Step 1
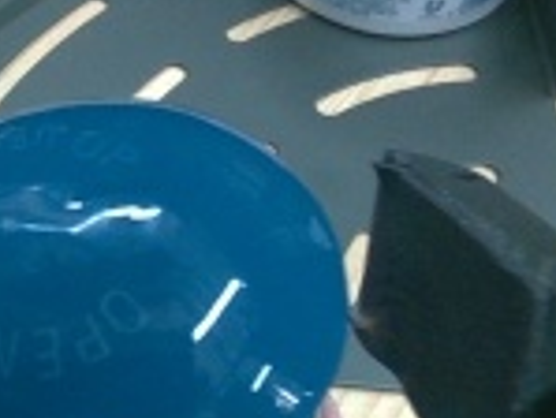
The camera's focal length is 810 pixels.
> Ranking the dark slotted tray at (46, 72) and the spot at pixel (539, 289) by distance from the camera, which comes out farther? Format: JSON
{"estimate": "dark slotted tray at (46, 72)"}
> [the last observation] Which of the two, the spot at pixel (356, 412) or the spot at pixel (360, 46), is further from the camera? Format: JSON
{"estimate": "spot at pixel (360, 46)"}
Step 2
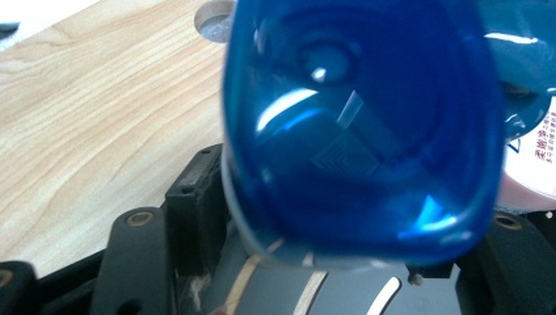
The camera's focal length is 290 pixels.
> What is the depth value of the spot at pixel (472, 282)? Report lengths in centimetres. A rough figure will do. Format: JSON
{"estimate_cm": 7}
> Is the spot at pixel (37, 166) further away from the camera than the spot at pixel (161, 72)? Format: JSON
{"estimate": false}
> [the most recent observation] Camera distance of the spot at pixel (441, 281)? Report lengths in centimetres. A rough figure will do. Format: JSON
{"estimate_cm": 18}
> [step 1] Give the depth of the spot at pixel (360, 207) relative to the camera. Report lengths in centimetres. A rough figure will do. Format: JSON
{"estimate_cm": 24}
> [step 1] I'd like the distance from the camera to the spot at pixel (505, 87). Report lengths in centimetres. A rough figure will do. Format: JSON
{"estimate_cm": 28}
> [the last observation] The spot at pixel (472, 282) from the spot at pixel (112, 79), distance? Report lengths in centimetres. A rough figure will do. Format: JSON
{"estimate_cm": 25}
